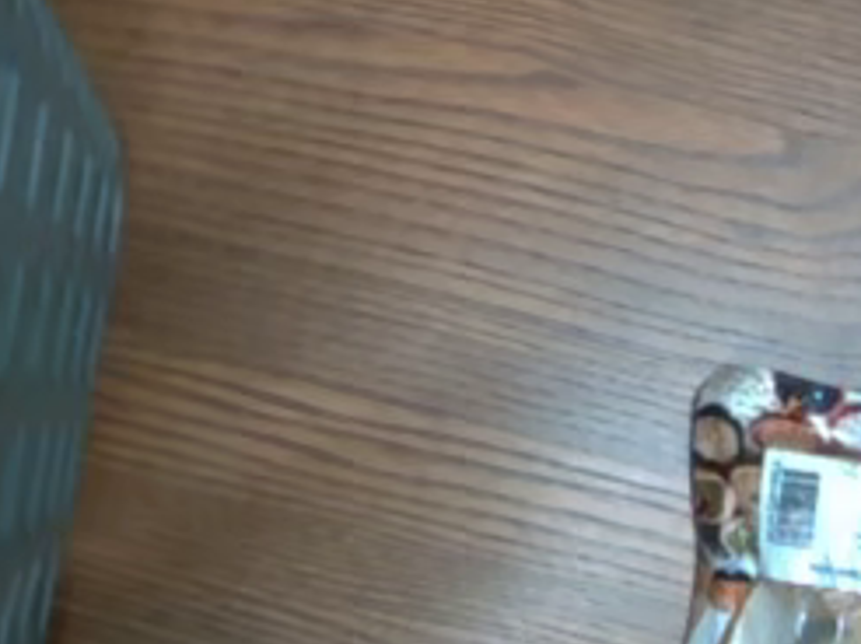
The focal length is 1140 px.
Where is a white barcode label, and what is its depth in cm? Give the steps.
Position in the image: (841, 509)
Edges: (835, 587), (853, 463)
Size in pixels = sqrt((853 - 835)^2 + (587 - 463)^2) = 125 px
Real size: about 3.8 cm
Depth = focal length * real size / size in pixels = 1140 * 3.8 / 125 = 34.7 cm
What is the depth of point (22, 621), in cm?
29.9
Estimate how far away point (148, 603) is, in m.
0.369
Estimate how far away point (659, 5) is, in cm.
38.9
